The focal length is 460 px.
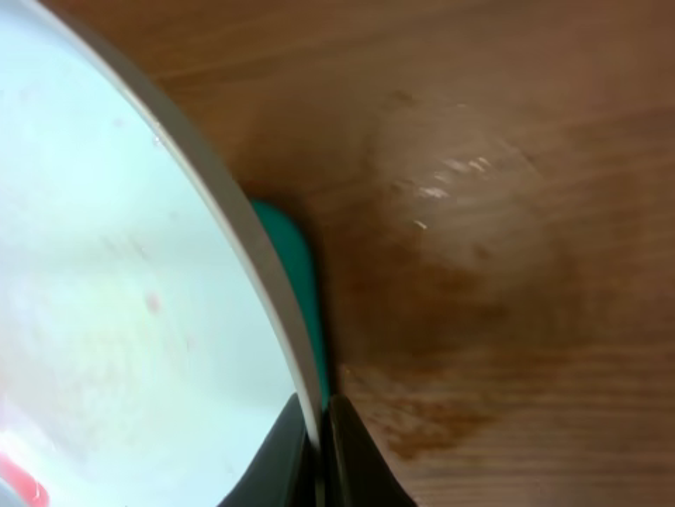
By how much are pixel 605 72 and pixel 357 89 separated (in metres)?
0.142

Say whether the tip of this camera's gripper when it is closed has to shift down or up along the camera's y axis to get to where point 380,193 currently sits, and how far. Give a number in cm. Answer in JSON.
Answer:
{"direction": "up", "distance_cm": 7.3}

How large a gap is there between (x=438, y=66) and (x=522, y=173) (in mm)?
84

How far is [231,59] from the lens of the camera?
320mm

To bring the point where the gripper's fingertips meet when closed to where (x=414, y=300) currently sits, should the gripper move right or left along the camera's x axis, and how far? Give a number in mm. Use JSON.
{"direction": "right", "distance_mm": 53}

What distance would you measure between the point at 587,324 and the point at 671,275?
1.98 inches

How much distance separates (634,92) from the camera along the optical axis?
10.14 inches

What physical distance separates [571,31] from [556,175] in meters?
0.082

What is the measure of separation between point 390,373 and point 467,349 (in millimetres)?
51

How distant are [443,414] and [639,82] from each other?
0.222 meters

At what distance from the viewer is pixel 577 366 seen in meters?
0.269

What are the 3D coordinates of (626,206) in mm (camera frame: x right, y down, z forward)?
(162, -26, 261)

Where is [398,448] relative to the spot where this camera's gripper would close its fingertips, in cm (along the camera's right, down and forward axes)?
(4.4, 9.2, 20.3)

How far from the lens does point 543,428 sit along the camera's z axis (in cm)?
27.5

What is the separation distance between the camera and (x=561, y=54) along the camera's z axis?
0.266 metres

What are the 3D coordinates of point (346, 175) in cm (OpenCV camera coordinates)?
(0.6, -5.1, 30.1)

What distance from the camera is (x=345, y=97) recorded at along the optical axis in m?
0.299

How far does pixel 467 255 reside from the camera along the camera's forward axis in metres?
0.283

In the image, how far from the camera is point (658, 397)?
259mm

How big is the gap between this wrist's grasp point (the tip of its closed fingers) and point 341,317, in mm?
210

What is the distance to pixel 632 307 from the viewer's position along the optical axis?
26.1cm

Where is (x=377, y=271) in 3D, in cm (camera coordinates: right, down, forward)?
(2.6, 1.1, 29.8)
